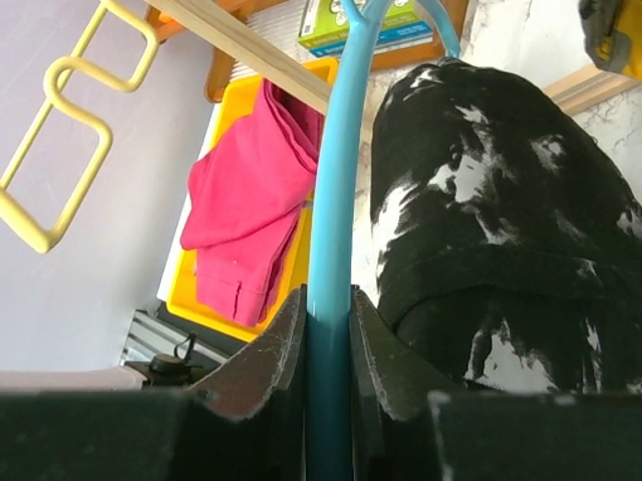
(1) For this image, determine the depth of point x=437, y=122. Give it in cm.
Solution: 23.8 centimetres
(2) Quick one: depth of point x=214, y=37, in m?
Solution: 0.324 metres
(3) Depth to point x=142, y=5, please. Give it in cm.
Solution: 86.1 centimetres
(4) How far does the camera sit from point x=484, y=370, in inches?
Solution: 7.0 inches
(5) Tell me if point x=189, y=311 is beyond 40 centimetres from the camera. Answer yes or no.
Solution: yes
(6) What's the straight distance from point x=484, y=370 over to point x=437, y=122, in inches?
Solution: 4.8 inches
